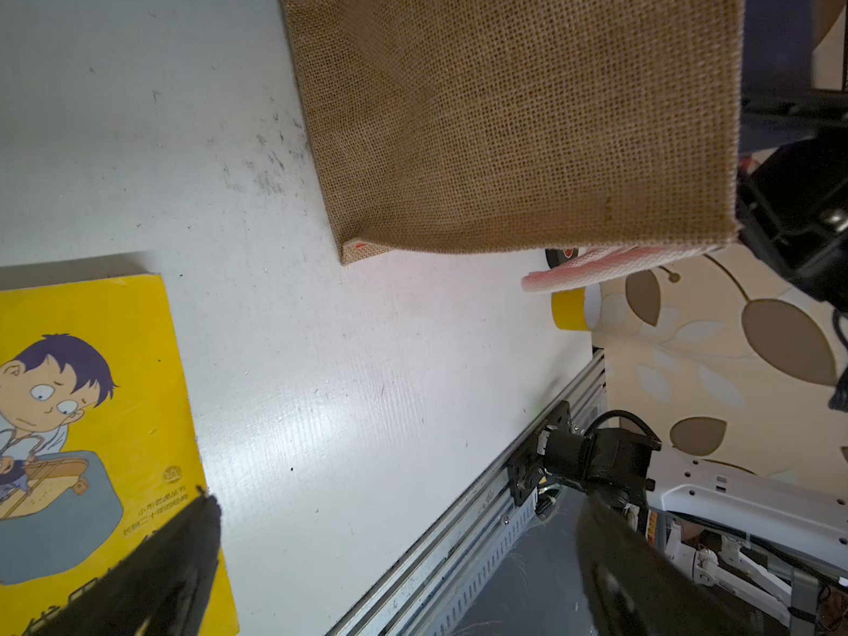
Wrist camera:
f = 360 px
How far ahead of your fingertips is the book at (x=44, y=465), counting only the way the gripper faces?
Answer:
approx. 2.3 inches
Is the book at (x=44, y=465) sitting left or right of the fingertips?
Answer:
left
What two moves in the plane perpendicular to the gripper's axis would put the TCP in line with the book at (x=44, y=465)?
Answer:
6.6 inches to the left, 1.9 inches down
